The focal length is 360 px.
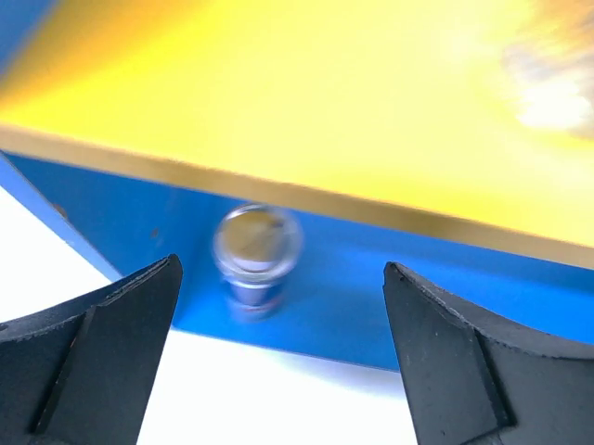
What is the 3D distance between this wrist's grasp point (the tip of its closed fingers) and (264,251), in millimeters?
72

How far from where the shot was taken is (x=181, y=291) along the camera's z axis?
1.111 ft

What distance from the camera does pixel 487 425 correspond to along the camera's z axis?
0.070 m

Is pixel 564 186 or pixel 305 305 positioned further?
pixel 305 305

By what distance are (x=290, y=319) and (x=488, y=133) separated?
0.878ft

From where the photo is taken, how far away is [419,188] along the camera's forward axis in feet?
0.324

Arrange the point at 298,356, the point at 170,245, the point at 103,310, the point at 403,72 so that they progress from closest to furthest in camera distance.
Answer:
the point at 103,310 < the point at 403,72 < the point at 170,245 < the point at 298,356

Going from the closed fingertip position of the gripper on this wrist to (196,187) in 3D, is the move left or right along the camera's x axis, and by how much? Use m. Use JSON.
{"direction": "left", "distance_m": 0.022}

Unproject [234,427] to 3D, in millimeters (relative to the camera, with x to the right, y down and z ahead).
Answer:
(-52, 171, 303)

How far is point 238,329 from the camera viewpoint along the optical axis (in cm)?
33.2

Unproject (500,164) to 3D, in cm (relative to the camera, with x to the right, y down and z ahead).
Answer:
(6.0, -1.8, 10.6)

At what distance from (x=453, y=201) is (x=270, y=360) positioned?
0.274 m

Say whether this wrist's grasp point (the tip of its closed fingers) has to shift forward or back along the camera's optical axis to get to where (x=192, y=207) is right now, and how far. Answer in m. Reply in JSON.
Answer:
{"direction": "forward", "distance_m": 0.172}

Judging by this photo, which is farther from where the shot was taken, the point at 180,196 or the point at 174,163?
the point at 180,196

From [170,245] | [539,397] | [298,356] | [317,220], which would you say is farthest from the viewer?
[317,220]

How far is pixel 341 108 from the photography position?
0.355ft

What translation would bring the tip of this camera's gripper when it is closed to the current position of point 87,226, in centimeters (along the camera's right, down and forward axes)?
(-8.2, -1.7, 0.3)

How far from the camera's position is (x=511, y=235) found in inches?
3.88

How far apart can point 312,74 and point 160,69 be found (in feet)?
0.150

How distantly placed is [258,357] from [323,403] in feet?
0.231

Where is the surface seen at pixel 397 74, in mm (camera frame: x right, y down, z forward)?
(33, -49, 117)

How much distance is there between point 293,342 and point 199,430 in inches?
4.19

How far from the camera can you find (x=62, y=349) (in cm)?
7.6

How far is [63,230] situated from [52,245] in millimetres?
256

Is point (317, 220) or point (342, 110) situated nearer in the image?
point (342, 110)

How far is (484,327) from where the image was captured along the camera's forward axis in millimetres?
81

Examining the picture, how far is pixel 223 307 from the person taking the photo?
0.338 m
